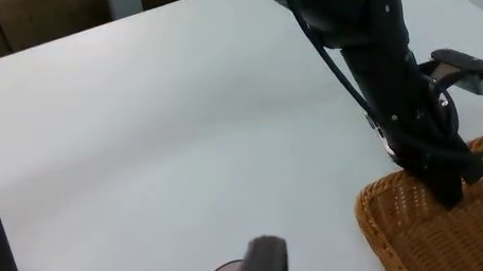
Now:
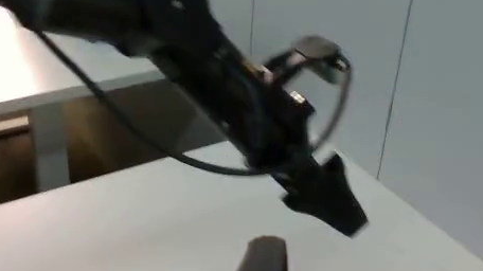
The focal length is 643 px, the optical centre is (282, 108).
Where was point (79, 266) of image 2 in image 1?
[159, 93]
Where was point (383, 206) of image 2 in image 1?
[473, 25]
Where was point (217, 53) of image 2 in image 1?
moved
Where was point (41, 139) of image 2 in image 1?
out of view
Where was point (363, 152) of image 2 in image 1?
out of view
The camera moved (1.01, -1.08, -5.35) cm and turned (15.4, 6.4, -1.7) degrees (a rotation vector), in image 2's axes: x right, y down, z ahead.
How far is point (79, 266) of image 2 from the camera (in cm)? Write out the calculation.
Match in image 1: (159, 93)
Lens distortion: small
With the camera's turn undone = (159, 93) rotated by (-15.4, -6.4, 1.7) degrees = (75, 266)
Disparity in x = 75 - 79 = -4 px, too small to triangulate
Estimated depth: about 82.7 cm
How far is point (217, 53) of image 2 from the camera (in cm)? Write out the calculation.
Match in image 1: it moved, so can't triangulate
Estimated depth: about 48.4 cm
